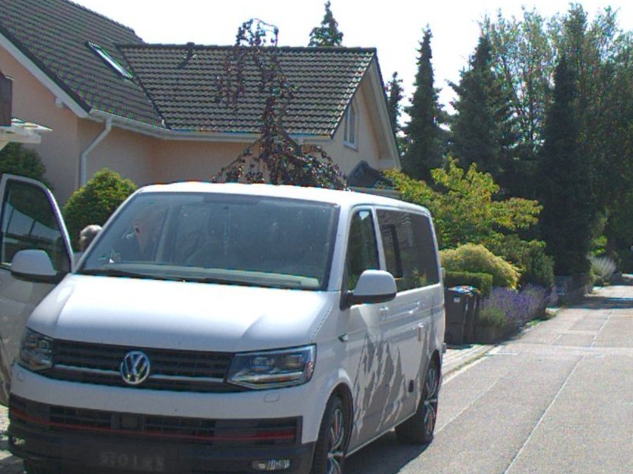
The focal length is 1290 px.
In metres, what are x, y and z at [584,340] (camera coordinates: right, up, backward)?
(4.96, -1.84, -23.49)

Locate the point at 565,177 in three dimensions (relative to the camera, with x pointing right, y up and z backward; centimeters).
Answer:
(939, 216, -4794)

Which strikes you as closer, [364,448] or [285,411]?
[285,411]

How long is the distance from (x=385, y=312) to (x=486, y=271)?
755 inches

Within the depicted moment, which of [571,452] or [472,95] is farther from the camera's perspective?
[472,95]

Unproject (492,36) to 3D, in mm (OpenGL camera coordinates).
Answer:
(7311, 8010, -53293)

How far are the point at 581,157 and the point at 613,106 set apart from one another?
3264 mm

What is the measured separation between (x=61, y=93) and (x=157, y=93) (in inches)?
241

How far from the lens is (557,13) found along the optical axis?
49.1 m

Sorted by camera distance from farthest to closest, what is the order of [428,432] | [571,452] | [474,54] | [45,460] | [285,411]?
[474,54] → [428,432] → [571,452] → [45,460] → [285,411]

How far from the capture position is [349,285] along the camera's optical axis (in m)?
7.97

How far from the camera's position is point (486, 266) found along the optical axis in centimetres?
2773

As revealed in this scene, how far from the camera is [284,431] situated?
713cm

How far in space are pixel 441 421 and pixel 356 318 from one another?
12.1ft

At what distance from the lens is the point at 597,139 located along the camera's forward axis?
50678 mm

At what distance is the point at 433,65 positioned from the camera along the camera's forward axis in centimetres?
4691

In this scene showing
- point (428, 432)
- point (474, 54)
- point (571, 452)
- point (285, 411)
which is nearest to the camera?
point (285, 411)

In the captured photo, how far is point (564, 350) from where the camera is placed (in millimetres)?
20614

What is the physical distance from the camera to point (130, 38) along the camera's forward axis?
130ft

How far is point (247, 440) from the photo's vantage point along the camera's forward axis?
7.04 meters

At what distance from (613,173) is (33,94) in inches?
1141

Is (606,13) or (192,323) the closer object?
(192,323)

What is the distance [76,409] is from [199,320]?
83 cm
